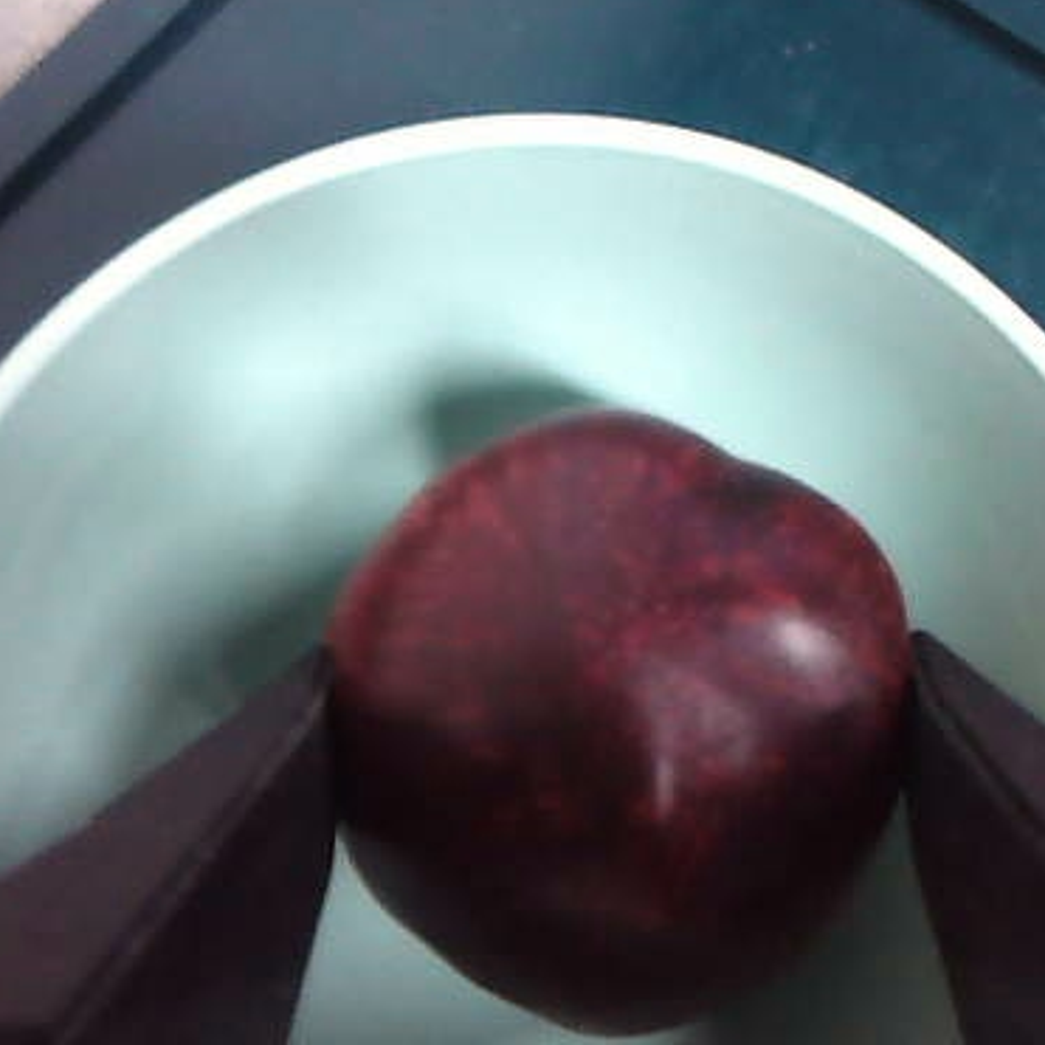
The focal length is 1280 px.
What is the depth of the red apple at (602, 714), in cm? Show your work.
Physical size: about 5.0 cm
Opposite edges: (347, 587), (869, 848)
Apparent size = sqrt((869 - 347)^2 + (848 - 587)^2) = 584 px
Distance = focal length * physical size / apparent size = 1280 * 5.0 / 584 = 11.0 cm
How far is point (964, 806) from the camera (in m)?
0.099
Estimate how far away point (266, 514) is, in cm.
15.3
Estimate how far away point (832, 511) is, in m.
0.117
